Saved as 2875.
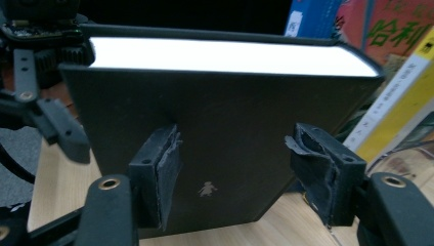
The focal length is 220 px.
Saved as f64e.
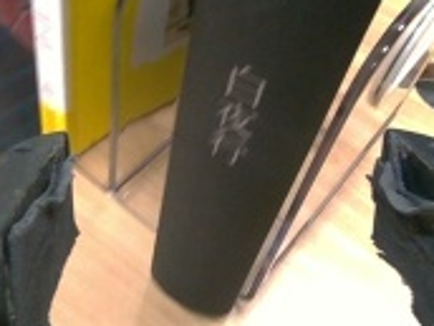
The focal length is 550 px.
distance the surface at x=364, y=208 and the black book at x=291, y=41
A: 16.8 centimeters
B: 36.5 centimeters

A

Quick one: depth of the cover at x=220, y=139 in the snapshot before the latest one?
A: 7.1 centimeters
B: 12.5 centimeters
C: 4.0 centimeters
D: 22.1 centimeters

B

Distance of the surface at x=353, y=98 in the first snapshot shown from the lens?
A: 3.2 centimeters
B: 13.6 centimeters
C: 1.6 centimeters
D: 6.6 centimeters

B

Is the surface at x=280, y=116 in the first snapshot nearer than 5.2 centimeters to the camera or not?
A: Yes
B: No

B

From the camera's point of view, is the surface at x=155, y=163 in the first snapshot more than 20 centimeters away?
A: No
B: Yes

A

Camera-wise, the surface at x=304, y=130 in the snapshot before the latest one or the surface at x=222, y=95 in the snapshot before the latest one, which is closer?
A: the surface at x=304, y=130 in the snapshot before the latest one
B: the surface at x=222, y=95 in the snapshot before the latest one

A

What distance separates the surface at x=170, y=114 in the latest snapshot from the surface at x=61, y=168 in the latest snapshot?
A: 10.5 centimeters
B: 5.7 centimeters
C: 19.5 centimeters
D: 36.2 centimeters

C

